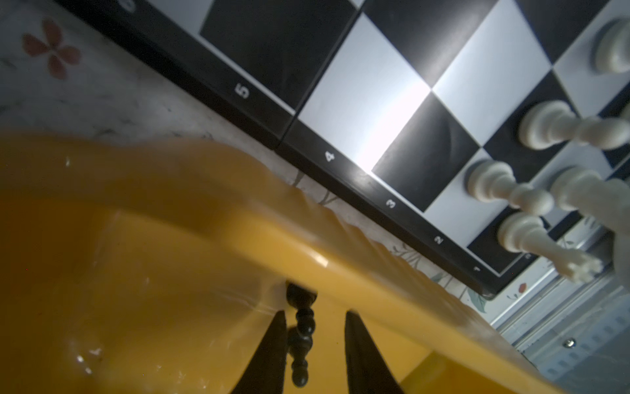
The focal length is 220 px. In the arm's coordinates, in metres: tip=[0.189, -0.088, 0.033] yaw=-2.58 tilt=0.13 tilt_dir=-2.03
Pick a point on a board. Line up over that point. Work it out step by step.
Board: pixel (388, 93)
Spot straight below the gripper: (311, 311)
Gap right in the picture ≈ 0.026 m
Gap up in the picture ≈ 0.084 m
Picture right, in the arm's axes = (cos(yaw), sin(yaw)) = (cos(-2.58), sin(-2.58)) = (-0.846, -0.533)
Picture up, in the arm's axes = (-sin(yaw), cos(yaw)) = (0.533, -0.846)
Move = gap right × picture right + gap up × picture up = 0.026 × (-0.846, -0.533) + 0.084 × (0.533, -0.846) = (0.023, -0.085) m
Target = tip + move = (0.189, -0.088) + (0.023, -0.085) = (0.212, -0.173) m
Distance to move = √(0.023² + (-0.085)²) = 0.088 m
Lined up already (within 0.02 m)? 0.088 ≥ 0.02, so no
